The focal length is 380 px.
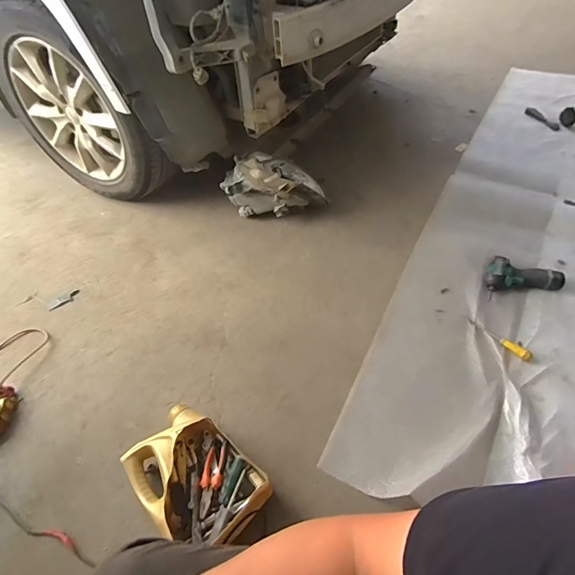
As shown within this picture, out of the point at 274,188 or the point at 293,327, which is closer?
the point at 293,327

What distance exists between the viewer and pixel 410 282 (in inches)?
45.72

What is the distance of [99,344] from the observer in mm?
1079

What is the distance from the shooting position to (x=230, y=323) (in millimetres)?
1103

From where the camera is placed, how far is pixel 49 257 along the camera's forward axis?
1.37 meters

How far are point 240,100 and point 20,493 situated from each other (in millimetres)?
1224

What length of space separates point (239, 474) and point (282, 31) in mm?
1089

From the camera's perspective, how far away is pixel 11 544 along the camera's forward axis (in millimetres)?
782

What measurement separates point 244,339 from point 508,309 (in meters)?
0.76

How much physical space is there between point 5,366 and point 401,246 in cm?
124.3

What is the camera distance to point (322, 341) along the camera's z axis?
1.04m

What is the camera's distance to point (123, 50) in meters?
1.06

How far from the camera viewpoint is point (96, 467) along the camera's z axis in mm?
871

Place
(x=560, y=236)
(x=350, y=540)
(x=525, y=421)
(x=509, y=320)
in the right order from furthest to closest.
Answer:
(x=560, y=236), (x=509, y=320), (x=525, y=421), (x=350, y=540)

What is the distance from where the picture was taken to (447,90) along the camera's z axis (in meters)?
1.88

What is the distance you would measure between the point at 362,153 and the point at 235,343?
105.4 cm

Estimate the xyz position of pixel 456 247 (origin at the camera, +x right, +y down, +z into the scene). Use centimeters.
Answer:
(54.8, -13.1, 122.9)

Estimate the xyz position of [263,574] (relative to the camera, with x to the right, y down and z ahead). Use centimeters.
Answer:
(-2.0, 24.4, 32.2)

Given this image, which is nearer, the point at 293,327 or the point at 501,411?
the point at 501,411

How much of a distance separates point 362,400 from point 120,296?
81.2 cm

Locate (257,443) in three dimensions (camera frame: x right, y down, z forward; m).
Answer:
(-0.070, 0.363, 0.883)

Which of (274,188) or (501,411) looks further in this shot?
(274,188)

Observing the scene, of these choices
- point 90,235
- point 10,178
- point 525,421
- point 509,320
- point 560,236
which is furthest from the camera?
point 10,178
